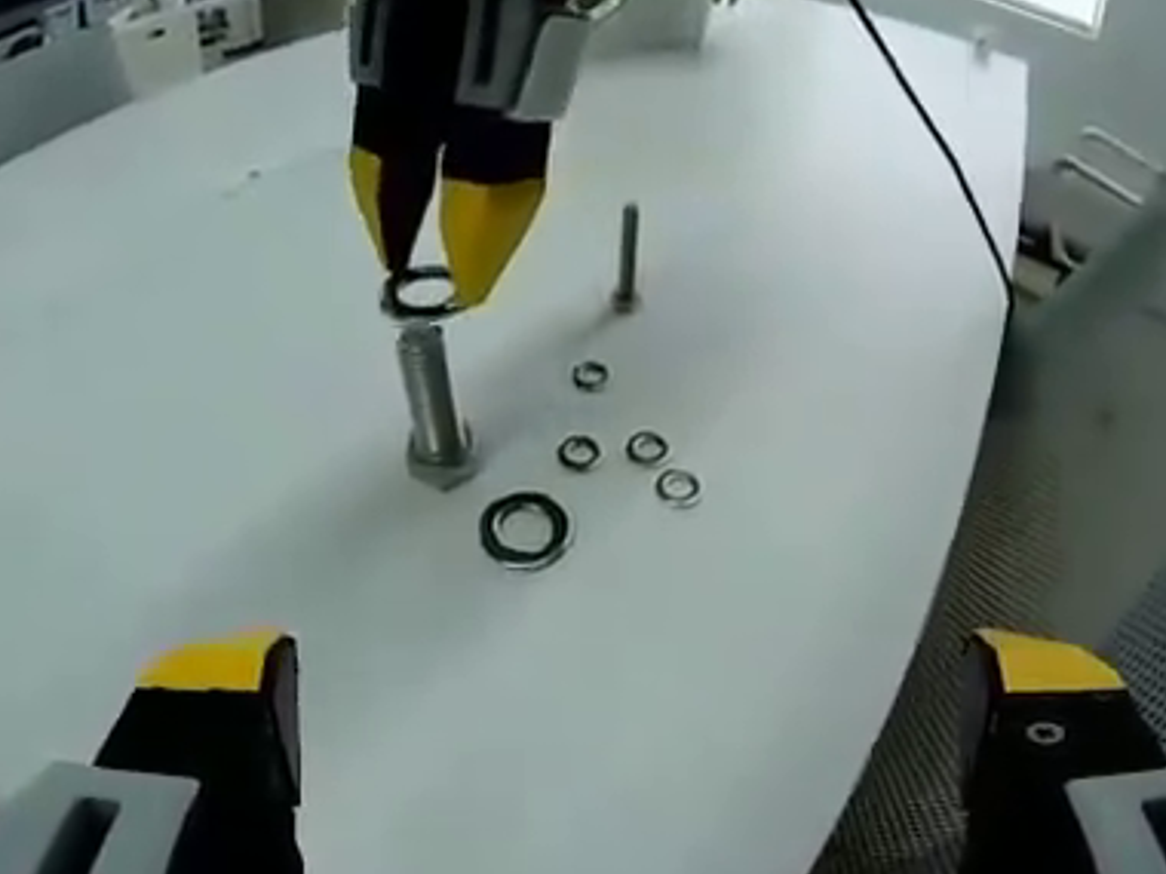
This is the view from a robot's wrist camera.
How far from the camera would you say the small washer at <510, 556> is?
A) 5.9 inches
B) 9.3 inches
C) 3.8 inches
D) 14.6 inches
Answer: B
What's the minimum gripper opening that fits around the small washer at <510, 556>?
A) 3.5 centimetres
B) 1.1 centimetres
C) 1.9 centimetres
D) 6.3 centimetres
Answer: A
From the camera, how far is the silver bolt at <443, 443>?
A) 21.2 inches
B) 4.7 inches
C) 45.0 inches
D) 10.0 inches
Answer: D
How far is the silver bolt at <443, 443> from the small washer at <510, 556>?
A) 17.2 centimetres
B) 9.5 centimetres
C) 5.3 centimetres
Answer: C
